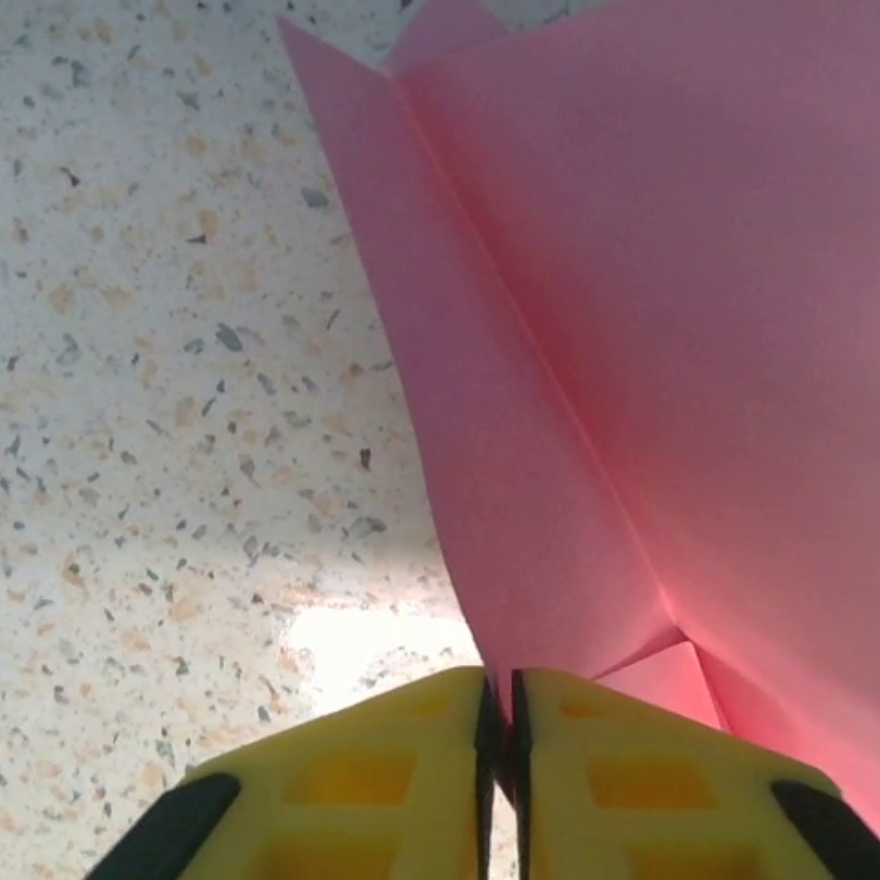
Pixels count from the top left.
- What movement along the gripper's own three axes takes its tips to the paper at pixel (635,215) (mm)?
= right 19; up 54; forward 46
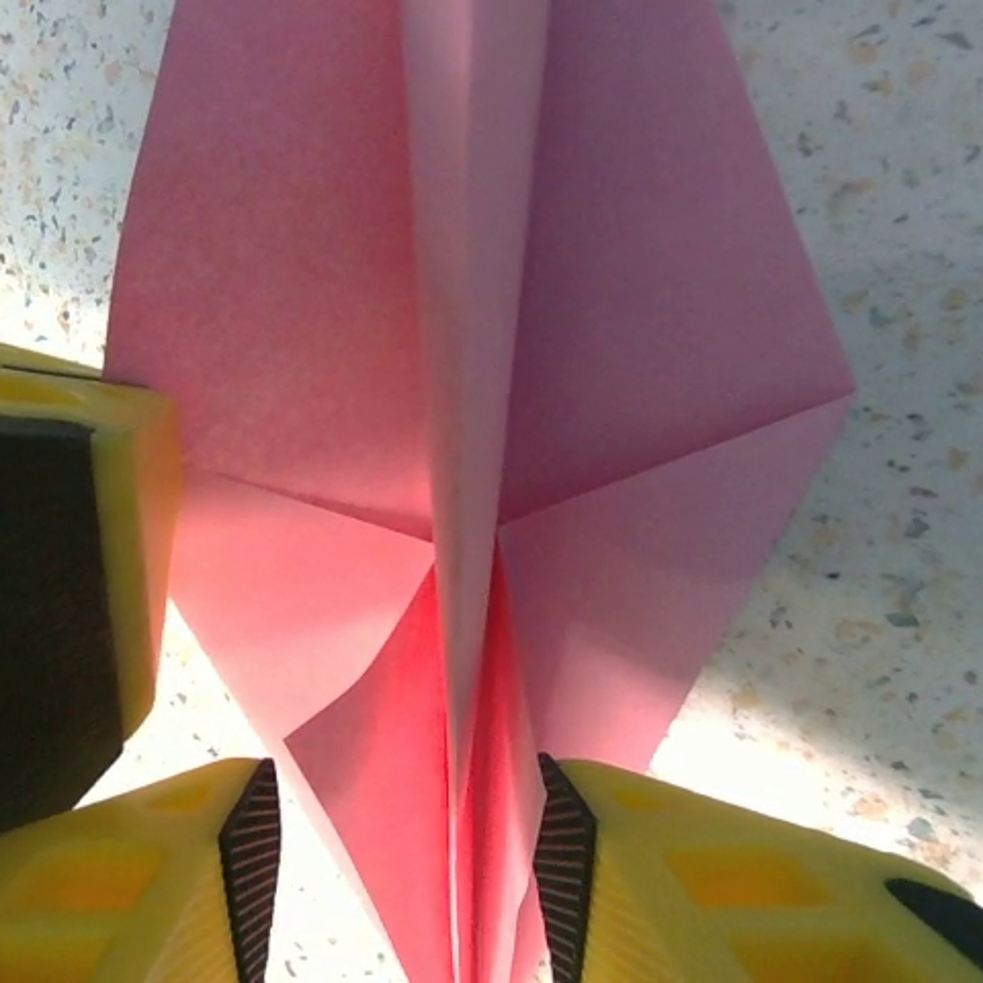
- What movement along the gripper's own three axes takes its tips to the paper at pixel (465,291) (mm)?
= right 8; up 51; forward 35
